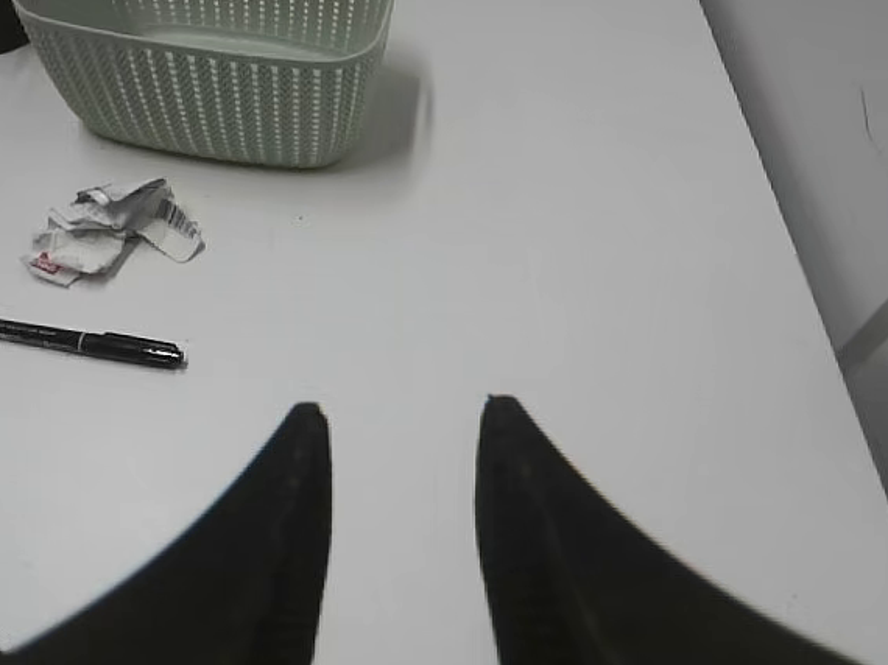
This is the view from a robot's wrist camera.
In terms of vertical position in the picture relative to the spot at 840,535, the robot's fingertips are further up.
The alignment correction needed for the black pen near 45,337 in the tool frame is 17.3 cm to the left and 9.8 cm down.
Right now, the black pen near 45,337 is 31.1 cm from the gripper tips.
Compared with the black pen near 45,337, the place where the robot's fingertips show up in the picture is lower.
